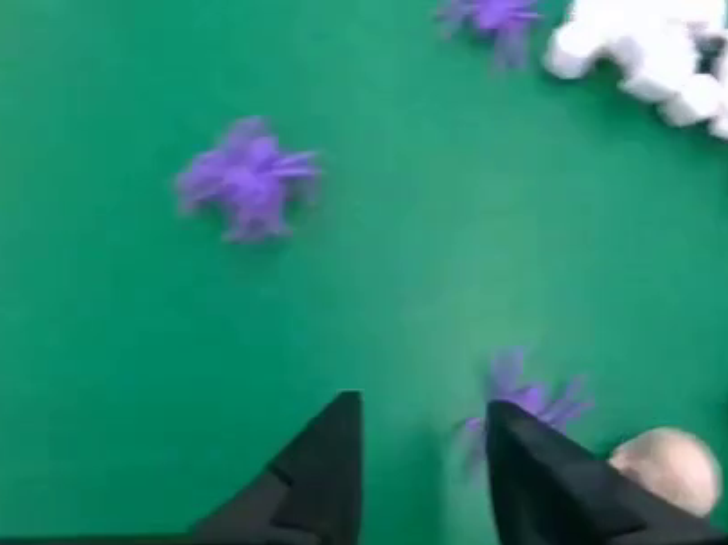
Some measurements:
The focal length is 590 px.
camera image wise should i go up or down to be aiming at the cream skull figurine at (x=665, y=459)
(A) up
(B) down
B
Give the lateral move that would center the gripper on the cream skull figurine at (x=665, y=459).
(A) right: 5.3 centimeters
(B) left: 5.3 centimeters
A
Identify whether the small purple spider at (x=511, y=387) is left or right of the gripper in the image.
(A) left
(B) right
B
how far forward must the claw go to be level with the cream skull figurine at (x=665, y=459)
0.9 centimeters
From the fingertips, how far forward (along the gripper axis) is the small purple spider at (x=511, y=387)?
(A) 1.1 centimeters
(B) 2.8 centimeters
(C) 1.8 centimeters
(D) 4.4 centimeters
B
